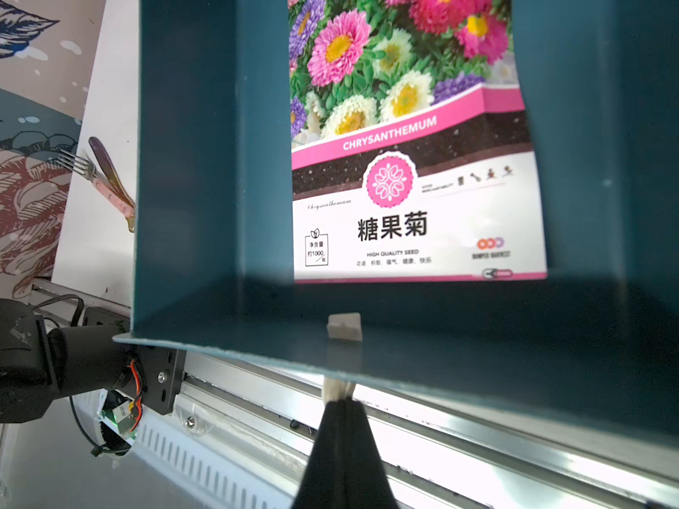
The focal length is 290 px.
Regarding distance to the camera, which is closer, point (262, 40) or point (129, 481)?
point (262, 40)

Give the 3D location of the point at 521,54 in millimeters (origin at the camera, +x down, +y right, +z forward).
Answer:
(-79, 77, 119)

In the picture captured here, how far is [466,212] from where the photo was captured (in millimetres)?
123

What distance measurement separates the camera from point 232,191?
19.2 centimetres

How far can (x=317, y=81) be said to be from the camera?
0.528ft

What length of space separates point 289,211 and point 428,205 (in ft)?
0.27

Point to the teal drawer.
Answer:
[197,176]

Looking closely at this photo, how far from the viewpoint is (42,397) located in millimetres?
231

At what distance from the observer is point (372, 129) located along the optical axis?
0.473 ft

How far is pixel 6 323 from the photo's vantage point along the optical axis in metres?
0.23

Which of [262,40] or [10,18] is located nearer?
[262,40]

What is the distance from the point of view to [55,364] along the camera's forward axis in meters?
0.25

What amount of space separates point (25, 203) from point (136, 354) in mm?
399

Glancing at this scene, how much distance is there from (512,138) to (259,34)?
0.17 meters

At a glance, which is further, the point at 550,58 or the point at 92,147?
the point at 92,147

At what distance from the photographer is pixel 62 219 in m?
0.52

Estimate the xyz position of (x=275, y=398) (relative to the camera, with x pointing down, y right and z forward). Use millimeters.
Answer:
(111, -53, 238)

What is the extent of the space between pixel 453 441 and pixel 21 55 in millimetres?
754
